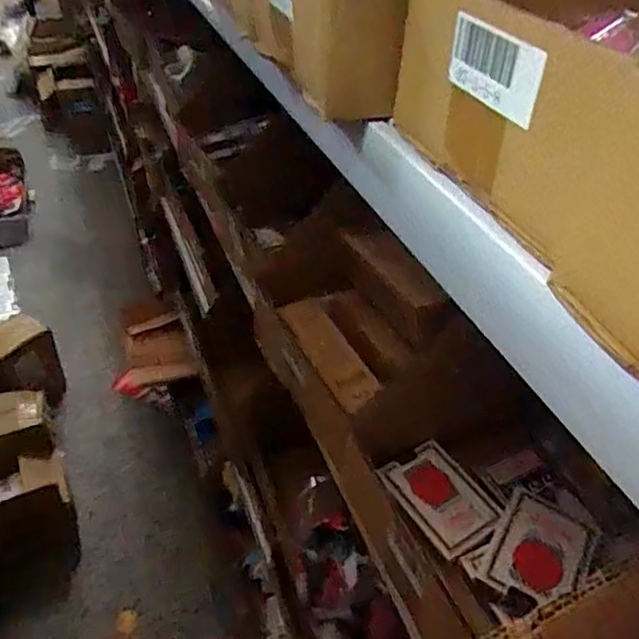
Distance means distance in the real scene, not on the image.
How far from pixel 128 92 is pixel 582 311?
5.478 ft

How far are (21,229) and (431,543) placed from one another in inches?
95.93

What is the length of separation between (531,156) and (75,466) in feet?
5.53

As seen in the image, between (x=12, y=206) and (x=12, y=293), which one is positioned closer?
(x=12, y=293)

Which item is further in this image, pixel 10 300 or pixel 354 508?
pixel 10 300

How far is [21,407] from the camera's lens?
158.9 cm

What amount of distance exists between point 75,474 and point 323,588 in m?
1.27

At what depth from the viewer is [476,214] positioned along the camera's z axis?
28.0cm

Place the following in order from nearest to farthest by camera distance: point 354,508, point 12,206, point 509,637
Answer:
point 509,637 → point 354,508 → point 12,206

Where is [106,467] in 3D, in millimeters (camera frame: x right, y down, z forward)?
(-595, 415, 1660)

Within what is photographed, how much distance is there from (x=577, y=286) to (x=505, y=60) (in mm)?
96

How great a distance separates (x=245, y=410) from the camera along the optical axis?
1.52 m

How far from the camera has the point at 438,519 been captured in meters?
0.45

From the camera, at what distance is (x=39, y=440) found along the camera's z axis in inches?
60.50

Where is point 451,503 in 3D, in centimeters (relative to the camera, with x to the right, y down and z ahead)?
(10.3, 14.3, 46.0)

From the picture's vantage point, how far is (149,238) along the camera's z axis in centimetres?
176.9

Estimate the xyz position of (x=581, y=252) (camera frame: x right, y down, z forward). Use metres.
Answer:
(0.097, -0.025, 0.219)

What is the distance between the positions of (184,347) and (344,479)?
1.17m

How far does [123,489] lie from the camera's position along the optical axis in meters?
1.62

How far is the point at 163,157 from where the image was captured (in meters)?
1.47

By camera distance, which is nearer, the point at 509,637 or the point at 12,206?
the point at 509,637

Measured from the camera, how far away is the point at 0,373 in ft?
5.70

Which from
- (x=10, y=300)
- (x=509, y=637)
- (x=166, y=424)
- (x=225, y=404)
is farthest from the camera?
(x=10, y=300)
